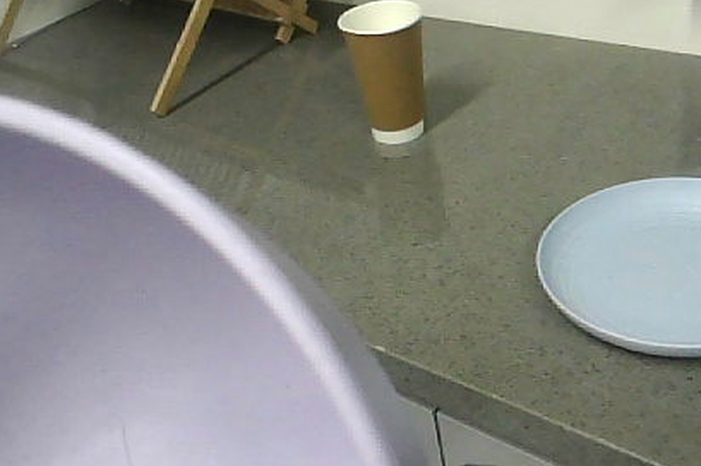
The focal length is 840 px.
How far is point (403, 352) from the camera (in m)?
0.673
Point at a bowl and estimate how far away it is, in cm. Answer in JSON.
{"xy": [96, 449], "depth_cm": 15.8}
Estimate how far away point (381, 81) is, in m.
0.887
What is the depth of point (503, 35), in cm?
113.7
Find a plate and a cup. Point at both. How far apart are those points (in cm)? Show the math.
Plate: pixel (686, 264), depth ≈ 69.9 cm
Cup: pixel (388, 72), depth ≈ 87.9 cm
Difference in the image plane ≈ 33.2 cm
Depth difference = 87.9 - 69.9 = 18.0 cm
Distance = √(difference in the image plane² + depth difference²) = √(33.2² + 18.0²) = 37.8 cm
